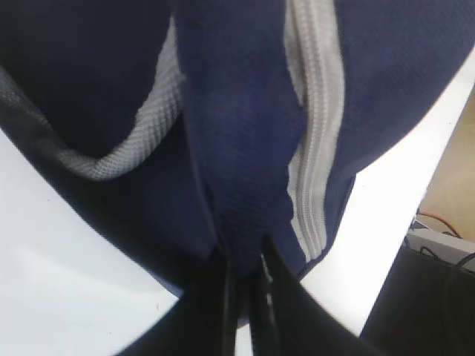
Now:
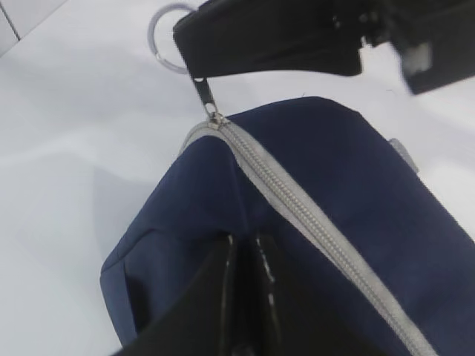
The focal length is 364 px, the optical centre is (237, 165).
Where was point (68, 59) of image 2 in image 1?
out of view
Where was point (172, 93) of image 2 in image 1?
out of view
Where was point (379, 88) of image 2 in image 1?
out of view
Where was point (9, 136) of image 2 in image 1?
out of view
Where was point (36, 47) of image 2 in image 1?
out of view
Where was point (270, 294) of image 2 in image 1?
on the gripper
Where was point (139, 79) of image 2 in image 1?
out of view
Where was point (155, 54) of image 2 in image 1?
out of view
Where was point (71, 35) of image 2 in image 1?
out of view
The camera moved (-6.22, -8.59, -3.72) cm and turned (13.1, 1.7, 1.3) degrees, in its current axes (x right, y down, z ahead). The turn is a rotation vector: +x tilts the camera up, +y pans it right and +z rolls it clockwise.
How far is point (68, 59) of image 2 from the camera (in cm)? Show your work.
Match in image 1: out of view, so can't triangulate
Depth: about 43.6 cm
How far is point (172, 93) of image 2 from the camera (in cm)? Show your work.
Match in image 1: out of view, so can't triangulate
Depth: about 43.6 cm
